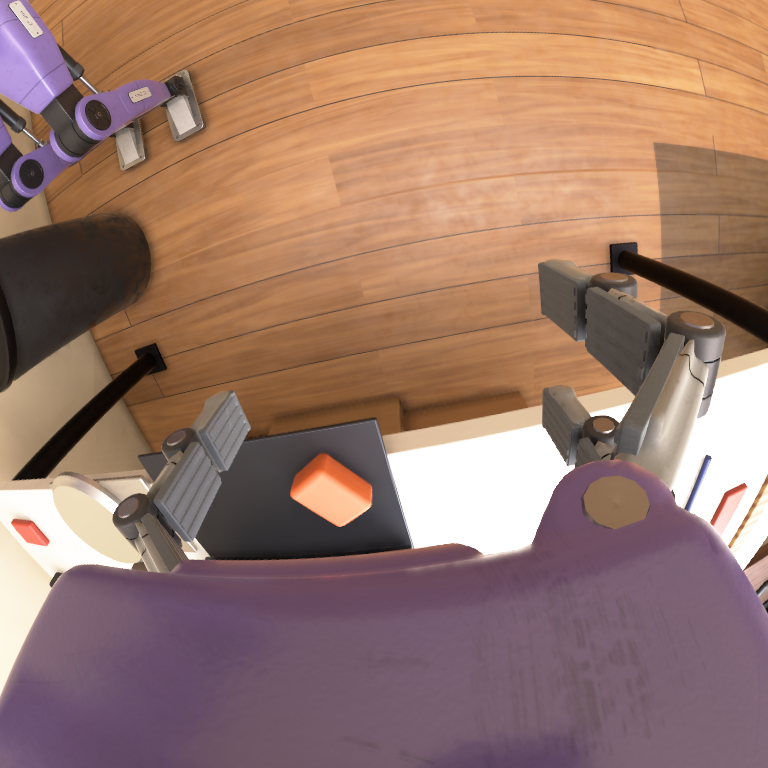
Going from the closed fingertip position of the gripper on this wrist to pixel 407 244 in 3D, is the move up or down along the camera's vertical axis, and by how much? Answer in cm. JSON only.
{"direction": "up", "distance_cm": 36.5}

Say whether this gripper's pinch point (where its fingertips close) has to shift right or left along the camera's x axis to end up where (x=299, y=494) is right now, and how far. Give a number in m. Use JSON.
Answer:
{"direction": "left", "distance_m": 0.071}

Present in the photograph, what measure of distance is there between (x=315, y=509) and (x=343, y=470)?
0.141 ft

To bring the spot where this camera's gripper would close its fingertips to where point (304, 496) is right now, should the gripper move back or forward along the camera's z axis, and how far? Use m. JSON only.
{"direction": "forward", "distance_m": 0.147}

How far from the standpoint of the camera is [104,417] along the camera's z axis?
1059 millimetres

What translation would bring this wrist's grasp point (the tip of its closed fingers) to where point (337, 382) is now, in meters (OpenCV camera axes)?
(-0.143, -0.003, 0.976)

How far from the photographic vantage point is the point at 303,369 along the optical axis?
110.3 centimetres

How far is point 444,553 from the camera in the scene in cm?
3.9

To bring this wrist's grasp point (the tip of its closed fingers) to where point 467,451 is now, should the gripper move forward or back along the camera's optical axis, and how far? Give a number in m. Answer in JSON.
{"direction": "forward", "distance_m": 0.163}

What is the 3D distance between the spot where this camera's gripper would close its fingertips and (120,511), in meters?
0.108

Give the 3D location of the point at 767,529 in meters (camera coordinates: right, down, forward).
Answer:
(0.827, 0.314, 0.439)

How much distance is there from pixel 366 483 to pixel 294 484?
63mm

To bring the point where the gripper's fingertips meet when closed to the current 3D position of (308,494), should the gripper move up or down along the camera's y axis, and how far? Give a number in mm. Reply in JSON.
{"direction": "down", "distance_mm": 93}

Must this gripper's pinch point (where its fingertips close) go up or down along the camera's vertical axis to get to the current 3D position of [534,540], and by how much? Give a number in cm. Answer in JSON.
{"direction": "down", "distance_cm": 1.7}

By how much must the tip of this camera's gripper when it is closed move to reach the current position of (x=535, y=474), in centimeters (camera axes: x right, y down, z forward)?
(14.3, 8.7, 17.7)

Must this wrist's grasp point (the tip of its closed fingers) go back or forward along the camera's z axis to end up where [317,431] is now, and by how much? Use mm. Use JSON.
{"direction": "forward", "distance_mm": 151}

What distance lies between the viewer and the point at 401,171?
0.828 m

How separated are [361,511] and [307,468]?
5.9 cm

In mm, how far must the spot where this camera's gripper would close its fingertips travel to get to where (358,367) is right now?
955

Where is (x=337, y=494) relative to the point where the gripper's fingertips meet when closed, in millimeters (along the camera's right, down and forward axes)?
(-39, 92, 145)
